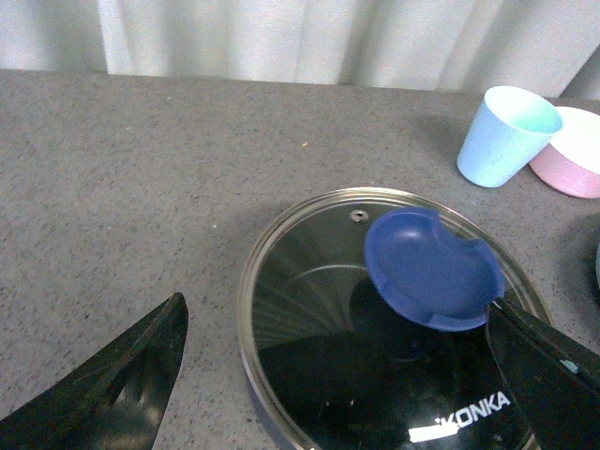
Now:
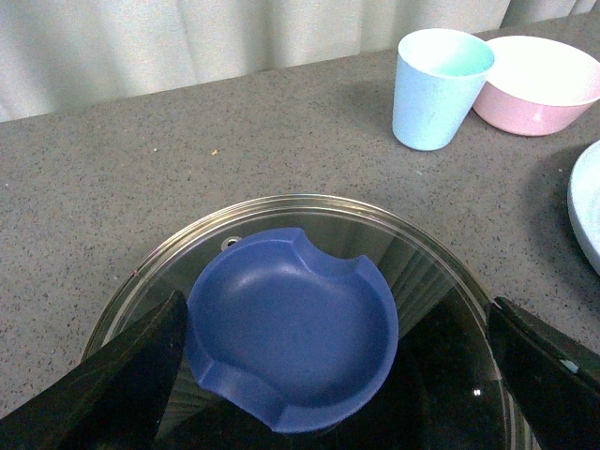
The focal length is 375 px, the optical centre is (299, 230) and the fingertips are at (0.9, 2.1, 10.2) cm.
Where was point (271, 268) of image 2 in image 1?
[414, 233]
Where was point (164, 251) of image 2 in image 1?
[296, 210]
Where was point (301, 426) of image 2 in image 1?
[443, 325]
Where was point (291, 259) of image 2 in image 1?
[427, 230]
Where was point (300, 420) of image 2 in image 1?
[444, 322]
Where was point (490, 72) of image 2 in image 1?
[555, 135]
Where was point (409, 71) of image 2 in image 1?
[489, 117]
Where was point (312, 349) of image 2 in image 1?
[440, 290]
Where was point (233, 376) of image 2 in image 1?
[396, 293]
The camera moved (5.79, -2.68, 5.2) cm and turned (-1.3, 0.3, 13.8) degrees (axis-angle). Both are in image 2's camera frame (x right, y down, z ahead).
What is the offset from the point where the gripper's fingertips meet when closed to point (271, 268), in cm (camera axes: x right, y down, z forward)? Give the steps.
Same point in image 1: (414, 233)
Lens distortion: small
Corrected for the turn = (414, 233) rotated by (1.3, -0.3, -13.8) degrees = (408, 197)
Shift in x = 408 - 271 = 137 px
Pixels from centre = 408 - 299 = 109 px
Depth = (focal length * move right - pixels from centre * move ahead) / shift = (375 * 5.79 - 109 * 5.2) / 137 = (2171.25 - 566.8) / 137 = 1604.45 / 137 = 11.7 cm
Right of the camera = (x - centre x) * depth / focal length = (271 - 299) * 11.7 / 375 = -0.9 cm
Down from the camera = (y - centre y) * depth / focal length = (268 - 230) * 11.7 / 375 = 1.2 cm
From the fingertips = (right, down, depth) - fingertips = (-0.9, 1.2, 11.7) - (0.9, 2.1, 10.2) = (-1.8, -0.9, 1.5) cm
Between the fingers? no
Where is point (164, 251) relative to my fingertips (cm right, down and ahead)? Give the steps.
Same point in image 1: (296, 210)
Lens distortion: small
Corrected for the turn = (296, 210) rotated by (1.3, -0.3, -13.8) degrees = (288, 203)
Shift in x = 288 - 164 = 124 px
Pixels from centre = 288 - 299 = -11 px
Depth = (focal length * move right - pixels from centre * move ahead) / shift = (375 * 5.79 - (-11) * 5.2) / 124 = (2171.25 - (-57.2)) / 124 = 2228.45 / 124 = 18.0 cm
Right of the camera = (x - centre x) * depth / focal length = (164 - 299) * 18.0 / 375 = -6.5 cm
Down from the camera = (y - centre y) * depth / focal length = (251 - 230) * 18.0 / 375 = 1.0 cm
From the fingertips = (right, down, depth) - fingertips = (-6.5, 1.0, 18.0) - (0.9, 2.1, 10.2) = (-7.4, -1.1, 7.8) cm
Between the fingers? no
